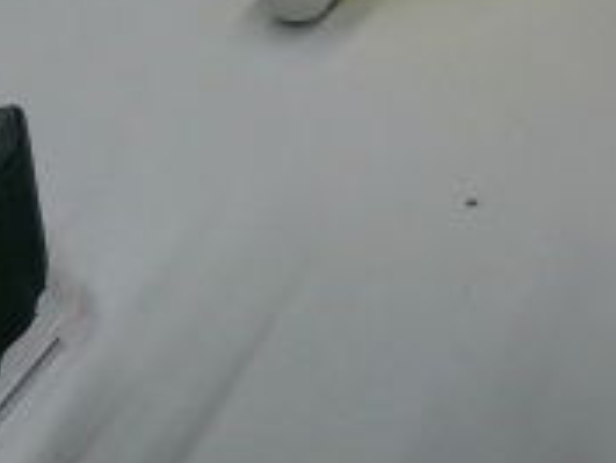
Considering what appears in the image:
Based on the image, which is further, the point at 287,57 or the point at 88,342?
the point at 287,57

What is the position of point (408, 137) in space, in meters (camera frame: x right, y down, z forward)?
(0.028, -0.026, 0.206)

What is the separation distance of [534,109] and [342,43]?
64mm

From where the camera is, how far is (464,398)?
159 mm

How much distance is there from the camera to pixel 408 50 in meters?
0.227

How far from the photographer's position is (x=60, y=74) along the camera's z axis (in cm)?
24.4

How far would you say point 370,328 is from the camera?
17.2 cm

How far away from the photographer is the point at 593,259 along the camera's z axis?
0.572 feet

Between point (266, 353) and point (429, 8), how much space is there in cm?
12.8

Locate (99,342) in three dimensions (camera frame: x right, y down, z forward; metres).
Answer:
(-0.049, 0.026, 0.181)

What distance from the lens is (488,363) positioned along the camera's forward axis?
0.163 meters

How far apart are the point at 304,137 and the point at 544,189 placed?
67 millimetres

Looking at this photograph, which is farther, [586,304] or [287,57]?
[287,57]

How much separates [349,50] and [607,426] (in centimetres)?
13.2

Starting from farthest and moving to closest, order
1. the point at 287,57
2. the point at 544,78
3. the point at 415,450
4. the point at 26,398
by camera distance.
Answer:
the point at 287,57
the point at 544,78
the point at 26,398
the point at 415,450

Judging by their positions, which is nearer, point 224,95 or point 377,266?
point 377,266

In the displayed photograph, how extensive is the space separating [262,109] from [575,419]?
0.120m

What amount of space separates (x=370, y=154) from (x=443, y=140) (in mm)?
20

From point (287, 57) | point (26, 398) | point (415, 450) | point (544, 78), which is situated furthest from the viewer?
point (287, 57)

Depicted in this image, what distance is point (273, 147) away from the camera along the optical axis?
0.692ft

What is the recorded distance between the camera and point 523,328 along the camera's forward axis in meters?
0.166

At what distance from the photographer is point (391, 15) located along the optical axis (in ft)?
0.783

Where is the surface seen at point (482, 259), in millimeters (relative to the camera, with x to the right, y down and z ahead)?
(41, 6, 179)
